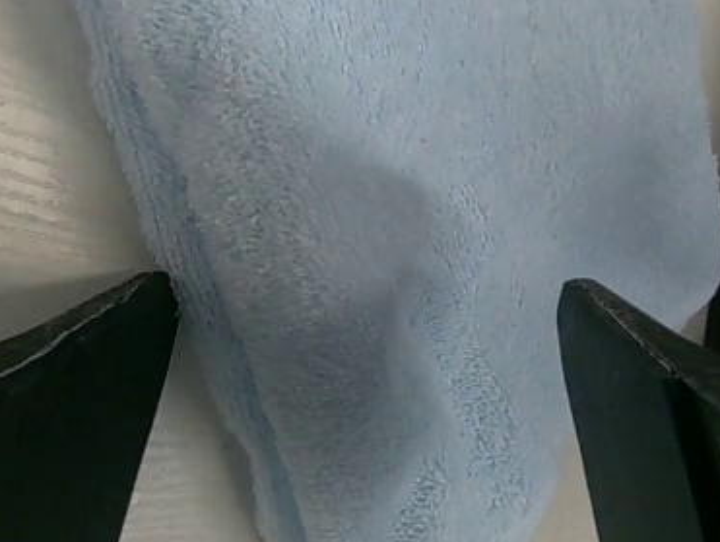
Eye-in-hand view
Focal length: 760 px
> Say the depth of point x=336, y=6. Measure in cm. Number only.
14.2
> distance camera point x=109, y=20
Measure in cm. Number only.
12.1
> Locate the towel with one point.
x=402, y=162
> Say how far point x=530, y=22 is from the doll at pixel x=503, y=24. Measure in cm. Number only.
no doll in this image
